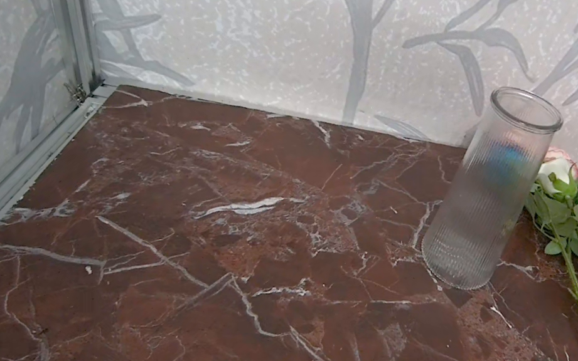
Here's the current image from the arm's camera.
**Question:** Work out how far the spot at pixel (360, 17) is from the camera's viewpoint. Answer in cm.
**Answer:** 58.0 centimeters

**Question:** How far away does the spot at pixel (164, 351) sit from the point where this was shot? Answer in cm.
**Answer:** 39.1 centimeters

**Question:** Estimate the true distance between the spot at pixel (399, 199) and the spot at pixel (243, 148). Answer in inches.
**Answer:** 8.5 inches

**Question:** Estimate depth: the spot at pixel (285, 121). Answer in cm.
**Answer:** 63.8 centimeters

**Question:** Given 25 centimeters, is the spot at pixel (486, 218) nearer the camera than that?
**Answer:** no

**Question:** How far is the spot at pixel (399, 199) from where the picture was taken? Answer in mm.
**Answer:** 544 millimeters

